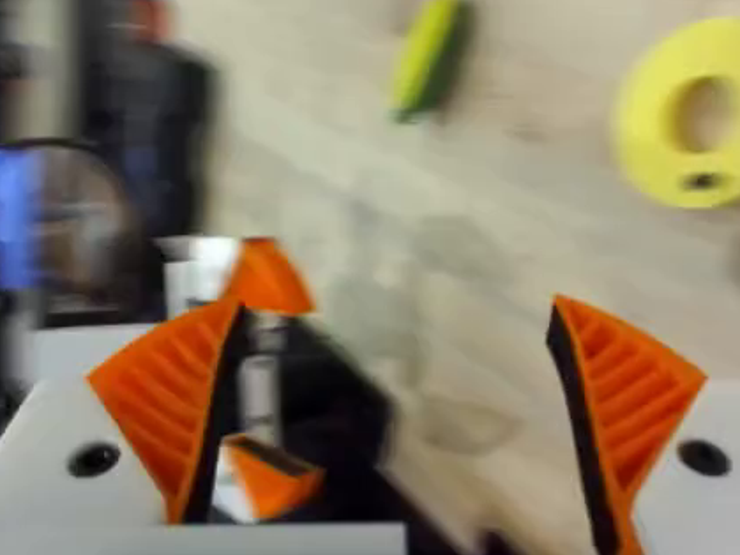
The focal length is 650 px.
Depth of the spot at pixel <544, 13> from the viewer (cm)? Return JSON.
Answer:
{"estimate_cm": 39.4}
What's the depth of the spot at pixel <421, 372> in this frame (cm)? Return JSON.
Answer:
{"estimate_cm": 53.0}
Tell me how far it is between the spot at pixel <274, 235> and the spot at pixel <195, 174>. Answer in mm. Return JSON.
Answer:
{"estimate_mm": 231}
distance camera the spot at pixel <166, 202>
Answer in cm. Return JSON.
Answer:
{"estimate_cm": 86.1}
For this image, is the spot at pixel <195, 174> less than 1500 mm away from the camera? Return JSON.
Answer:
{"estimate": true}
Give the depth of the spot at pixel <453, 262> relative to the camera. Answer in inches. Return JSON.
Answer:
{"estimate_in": 19.1}
